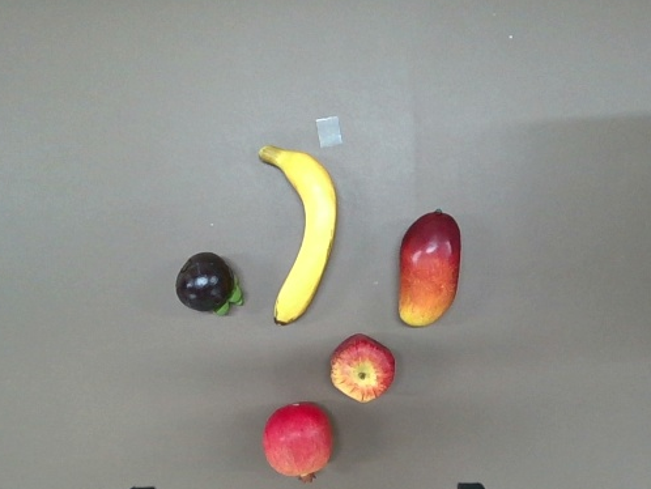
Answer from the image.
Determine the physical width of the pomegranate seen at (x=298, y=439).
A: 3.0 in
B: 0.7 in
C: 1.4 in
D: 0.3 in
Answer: A
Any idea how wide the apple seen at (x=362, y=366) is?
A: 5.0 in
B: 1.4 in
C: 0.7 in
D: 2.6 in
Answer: D
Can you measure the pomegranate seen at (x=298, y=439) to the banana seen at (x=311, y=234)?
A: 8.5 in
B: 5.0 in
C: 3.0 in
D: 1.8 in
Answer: A
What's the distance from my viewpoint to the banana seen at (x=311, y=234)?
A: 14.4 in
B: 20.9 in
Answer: B
